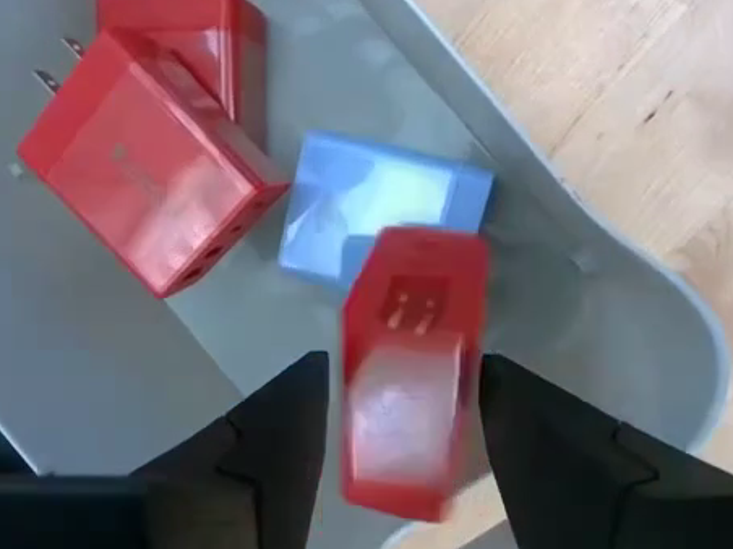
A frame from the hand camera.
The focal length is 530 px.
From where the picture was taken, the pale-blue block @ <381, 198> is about 149 millimetres away.
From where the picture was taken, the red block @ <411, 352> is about 98 millimetres away.
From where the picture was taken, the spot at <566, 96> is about 161 millimetres away.
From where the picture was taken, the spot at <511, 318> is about 174 millimetres away.
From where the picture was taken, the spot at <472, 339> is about 99 millimetres away.
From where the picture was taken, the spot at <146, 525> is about 35 millimetres away.
